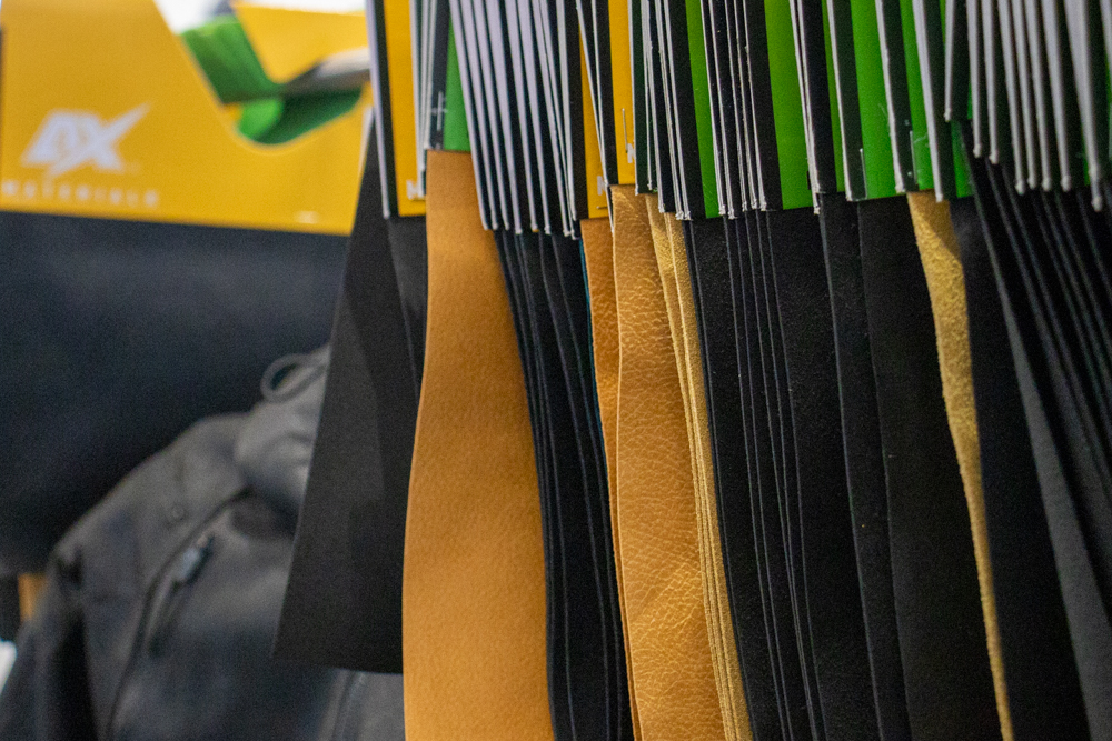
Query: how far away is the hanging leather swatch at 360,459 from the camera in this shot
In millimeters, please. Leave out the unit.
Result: 522
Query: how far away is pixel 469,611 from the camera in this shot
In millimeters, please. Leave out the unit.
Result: 458
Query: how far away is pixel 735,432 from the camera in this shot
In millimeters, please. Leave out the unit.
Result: 389
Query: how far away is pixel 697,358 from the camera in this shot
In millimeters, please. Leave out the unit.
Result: 395
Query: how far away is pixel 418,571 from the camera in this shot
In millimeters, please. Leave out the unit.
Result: 453
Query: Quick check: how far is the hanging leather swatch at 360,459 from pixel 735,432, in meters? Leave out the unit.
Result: 0.196
